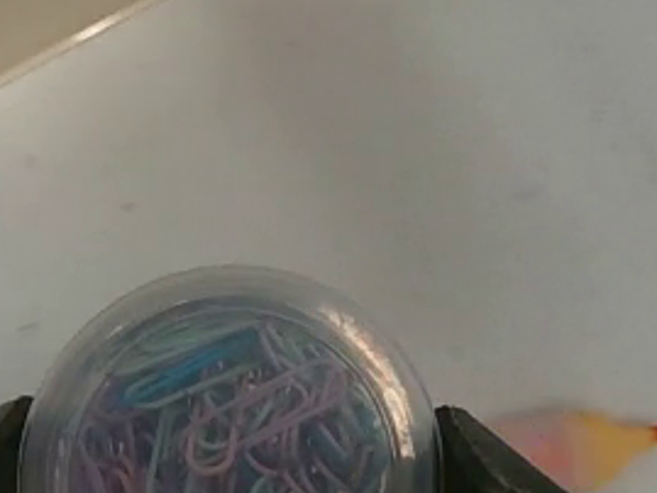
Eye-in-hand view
**Question:** How far off is the spot at (128, 316) from whoever took this picture in meters? Roughly is fine.
**Answer:** 0.13

**Question:** please estimate depth for the spot at (52, 340)
Report lengths in meters. Roughly is fine.
**Answer:** 0.26

**Question:** Is it the spot at (316, 364) or the spot at (641, 406) that's farther from the camera?
**Answer:** spot at (641, 406)

**Question:** From the camera, how far is the spot at (355, 152) in meters? Roughly is fine.
**Answer:** 0.29

**Question:** In the actual world, the spot at (137, 440) is how far from the spot at (641, 406) in meters? Roughly is fine.
**Answer:** 0.19

**Question:** Report the depth value at the spot at (137, 440). Report lengths in meters. Roughly is fine.
**Answer:** 0.13

**Question:** Tell me how far into the scene the spot at (235, 301) sits, measured from the camera. Report lengths in meters. Roughly is fine.
**Answer:** 0.13

